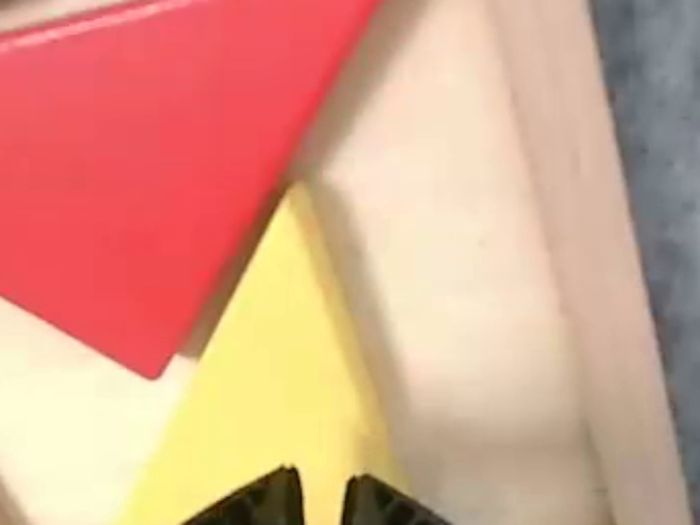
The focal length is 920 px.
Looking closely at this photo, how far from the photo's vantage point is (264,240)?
0.120 meters

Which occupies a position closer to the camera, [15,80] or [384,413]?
[15,80]

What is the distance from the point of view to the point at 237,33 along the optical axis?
109 mm

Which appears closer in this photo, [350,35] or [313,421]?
[350,35]

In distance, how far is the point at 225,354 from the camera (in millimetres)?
130

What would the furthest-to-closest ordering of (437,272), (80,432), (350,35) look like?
(80,432)
(437,272)
(350,35)

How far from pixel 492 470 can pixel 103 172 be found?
7.1 cm

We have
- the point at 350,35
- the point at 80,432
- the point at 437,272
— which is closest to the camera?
the point at 350,35

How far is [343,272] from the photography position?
5.09 inches

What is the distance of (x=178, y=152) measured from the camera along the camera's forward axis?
11.6 cm

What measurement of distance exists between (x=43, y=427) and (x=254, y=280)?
0.053 meters

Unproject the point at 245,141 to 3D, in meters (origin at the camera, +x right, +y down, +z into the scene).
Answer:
(-0.013, -0.014, 0.114)

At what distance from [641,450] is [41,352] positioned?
91 mm

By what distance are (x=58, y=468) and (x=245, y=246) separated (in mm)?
57

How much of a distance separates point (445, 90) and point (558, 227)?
2.2 centimetres

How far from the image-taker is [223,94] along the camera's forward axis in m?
0.112

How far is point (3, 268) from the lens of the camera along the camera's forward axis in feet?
0.418

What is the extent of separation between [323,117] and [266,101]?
0.037 feet

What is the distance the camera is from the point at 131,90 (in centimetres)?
11.3

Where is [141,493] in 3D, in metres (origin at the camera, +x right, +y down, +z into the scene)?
(-0.033, 0.037, 0.144)

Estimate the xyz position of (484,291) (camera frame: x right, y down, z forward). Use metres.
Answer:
(0.019, 0.004, 0.127)

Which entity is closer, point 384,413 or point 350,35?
point 350,35

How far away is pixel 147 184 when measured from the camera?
0.118m
